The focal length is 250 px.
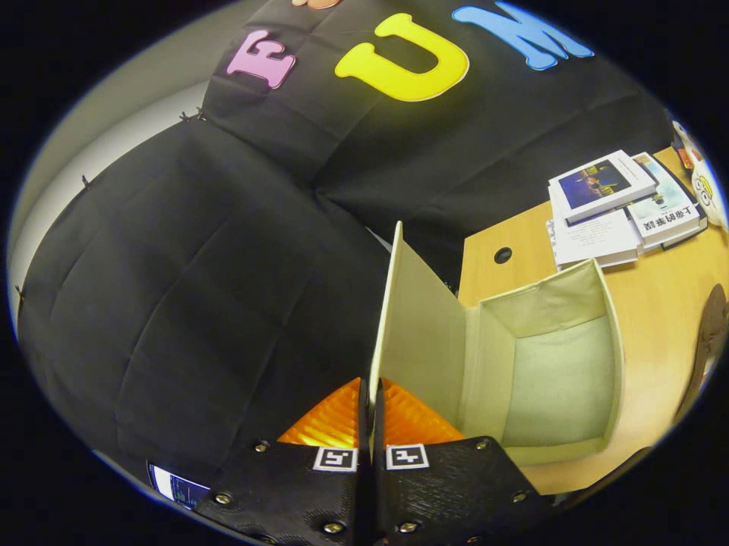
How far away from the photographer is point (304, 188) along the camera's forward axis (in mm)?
867

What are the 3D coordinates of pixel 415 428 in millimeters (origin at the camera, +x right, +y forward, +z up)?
(21, 83, -74)

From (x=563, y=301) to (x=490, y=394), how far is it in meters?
0.20

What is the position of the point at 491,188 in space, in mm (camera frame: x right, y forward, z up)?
(383, 648, 300)

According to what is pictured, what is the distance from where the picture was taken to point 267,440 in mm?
65

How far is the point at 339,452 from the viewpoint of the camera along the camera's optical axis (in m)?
0.06

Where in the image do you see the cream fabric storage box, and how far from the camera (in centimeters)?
(562, 379), 27.3 centimeters

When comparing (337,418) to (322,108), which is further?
(322,108)

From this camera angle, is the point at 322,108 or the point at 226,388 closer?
the point at 226,388

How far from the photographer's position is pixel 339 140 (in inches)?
27.77

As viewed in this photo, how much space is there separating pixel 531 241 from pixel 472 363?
447 millimetres

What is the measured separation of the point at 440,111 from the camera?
20.22 inches

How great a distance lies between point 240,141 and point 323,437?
107.4cm

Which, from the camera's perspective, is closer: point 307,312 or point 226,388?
point 226,388

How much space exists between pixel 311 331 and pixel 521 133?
2.969ft

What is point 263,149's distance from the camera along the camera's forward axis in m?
0.81

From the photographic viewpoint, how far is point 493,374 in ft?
1.02

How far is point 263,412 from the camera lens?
565 millimetres

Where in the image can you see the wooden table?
(661,303)
